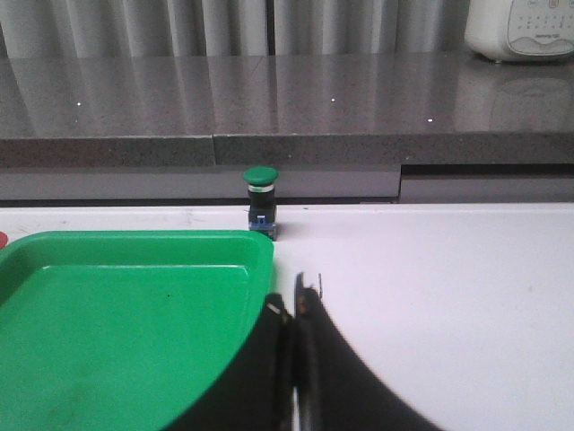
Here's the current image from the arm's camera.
If the gripper moves 170 mm in the direction it points, is it still short of the green tray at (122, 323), or not?
=> yes
The green tray: left or right of the hand?
=> left
